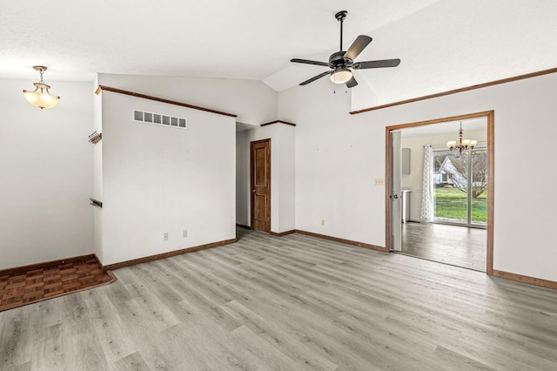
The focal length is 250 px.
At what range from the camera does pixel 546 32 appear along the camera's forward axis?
2.95m

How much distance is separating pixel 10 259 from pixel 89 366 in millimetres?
3253

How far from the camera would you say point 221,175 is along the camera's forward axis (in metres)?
4.99

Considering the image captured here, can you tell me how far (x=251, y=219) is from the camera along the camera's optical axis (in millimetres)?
6438

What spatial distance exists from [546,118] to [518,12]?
1.31 metres

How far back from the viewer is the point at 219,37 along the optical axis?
314 centimetres

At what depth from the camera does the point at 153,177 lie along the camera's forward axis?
4078 mm

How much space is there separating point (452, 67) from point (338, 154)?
2.31 meters

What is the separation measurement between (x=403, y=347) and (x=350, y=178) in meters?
3.42

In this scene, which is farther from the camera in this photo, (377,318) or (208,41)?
(208,41)

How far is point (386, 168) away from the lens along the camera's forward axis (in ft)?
14.7

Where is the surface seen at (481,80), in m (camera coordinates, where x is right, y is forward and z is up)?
(3.11, 3.77, 1.61)

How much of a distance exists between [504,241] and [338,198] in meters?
2.64

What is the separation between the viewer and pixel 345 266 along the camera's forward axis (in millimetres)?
3812

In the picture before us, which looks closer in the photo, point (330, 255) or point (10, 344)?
point (10, 344)

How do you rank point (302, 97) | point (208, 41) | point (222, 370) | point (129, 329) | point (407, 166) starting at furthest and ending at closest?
point (407, 166), point (302, 97), point (208, 41), point (129, 329), point (222, 370)

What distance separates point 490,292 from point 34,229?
21.1 feet

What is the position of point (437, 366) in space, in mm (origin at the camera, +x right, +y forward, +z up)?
(1142, 1770, -1298)

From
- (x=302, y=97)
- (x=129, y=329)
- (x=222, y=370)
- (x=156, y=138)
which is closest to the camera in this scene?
(x=222, y=370)

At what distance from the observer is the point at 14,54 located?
276cm

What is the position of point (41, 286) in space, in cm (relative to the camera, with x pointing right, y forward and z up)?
(-312, 324, -134)

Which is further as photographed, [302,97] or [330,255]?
[302,97]

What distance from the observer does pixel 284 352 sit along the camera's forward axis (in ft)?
6.33
